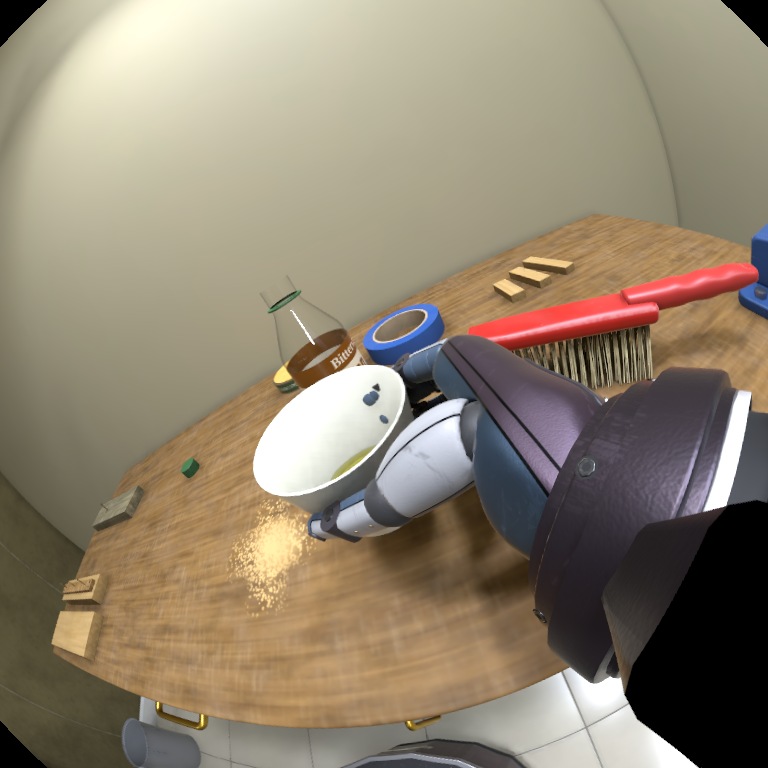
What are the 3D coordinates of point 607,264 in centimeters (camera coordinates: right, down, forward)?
(32.0, -17.1, 33.6)

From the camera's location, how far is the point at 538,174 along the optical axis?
1.578ft

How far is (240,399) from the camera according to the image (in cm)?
56.6

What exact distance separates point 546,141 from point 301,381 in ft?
2.247

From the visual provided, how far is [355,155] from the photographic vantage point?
0.430m

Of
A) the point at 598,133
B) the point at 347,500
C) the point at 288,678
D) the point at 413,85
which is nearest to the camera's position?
the point at 347,500

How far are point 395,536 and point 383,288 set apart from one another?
46.3 cm

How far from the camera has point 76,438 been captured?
22.62 inches

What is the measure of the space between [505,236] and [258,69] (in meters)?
0.586

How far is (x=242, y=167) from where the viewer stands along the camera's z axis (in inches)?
15.85

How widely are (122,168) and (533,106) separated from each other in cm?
83.3

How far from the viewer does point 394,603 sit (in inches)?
6.20

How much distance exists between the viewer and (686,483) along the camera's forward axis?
0.072ft

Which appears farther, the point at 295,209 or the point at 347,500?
the point at 295,209

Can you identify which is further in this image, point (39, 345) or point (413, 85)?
point (39, 345)

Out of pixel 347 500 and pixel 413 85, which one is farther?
pixel 413 85

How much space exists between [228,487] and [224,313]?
1.123 feet

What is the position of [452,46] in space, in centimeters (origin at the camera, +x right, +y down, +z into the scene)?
(13.2, -65.1, 32.2)

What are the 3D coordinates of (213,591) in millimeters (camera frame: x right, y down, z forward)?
(-162, 198, 215)

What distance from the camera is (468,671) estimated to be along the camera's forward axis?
0.106 m

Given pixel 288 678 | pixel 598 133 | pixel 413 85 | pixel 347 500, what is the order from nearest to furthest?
pixel 347 500
pixel 288 678
pixel 413 85
pixel 598 133

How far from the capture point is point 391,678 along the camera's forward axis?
0.117 m

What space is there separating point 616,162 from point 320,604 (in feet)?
3.241
